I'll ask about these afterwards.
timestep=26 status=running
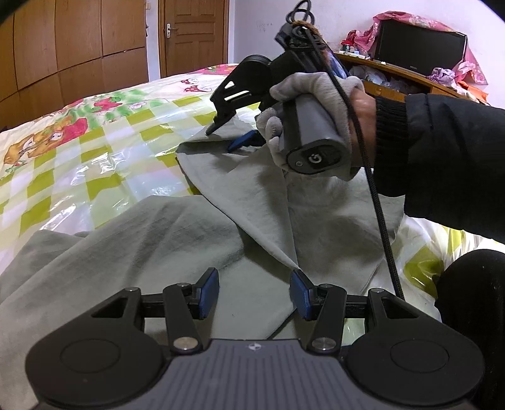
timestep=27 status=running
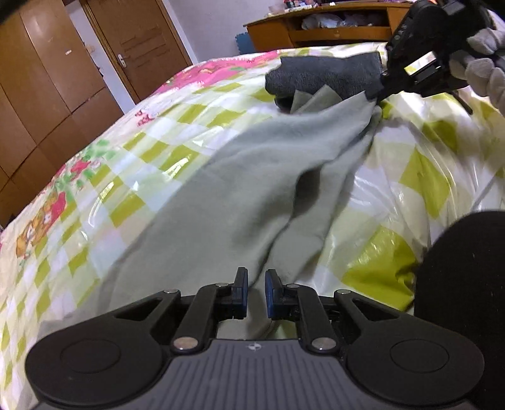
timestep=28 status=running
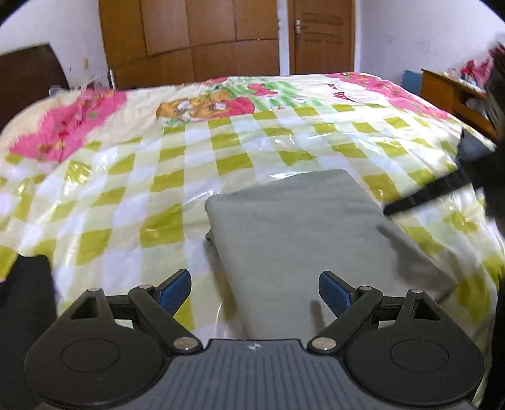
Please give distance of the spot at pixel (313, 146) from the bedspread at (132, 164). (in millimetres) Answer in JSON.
{"value_mm": 359}
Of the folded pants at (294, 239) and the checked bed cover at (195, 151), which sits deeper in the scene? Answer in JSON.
{"value": "checked bed cover"}
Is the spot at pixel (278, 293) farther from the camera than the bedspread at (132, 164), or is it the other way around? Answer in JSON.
{"value": "bedspread at (132, 164)"}
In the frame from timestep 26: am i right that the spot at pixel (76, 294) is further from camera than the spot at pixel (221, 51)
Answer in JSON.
{"value": false}
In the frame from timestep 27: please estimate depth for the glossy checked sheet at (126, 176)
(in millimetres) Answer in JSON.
{"value_mm": 379}
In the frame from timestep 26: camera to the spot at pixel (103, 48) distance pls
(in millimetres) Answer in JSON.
{"value_mm": 1274}
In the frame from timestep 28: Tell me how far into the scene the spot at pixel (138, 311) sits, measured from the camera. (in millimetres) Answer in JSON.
{"value_mm": 77}
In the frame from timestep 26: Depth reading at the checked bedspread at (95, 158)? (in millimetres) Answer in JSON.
{"value_mm": 299}
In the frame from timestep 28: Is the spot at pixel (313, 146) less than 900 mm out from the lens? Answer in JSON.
{"value": true}
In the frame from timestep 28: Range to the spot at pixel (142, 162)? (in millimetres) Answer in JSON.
{"value_mm": 426}
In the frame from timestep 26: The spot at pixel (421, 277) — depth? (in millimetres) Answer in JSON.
{"value_mm": 177}
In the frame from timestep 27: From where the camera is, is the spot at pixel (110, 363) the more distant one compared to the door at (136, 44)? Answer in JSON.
{"value": false}
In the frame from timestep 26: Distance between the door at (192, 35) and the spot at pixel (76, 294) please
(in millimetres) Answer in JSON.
{"value_mm": 2988}
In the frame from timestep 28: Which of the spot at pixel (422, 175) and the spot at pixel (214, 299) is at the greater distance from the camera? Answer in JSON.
{"value": "spot at pixel (422, 175)"}
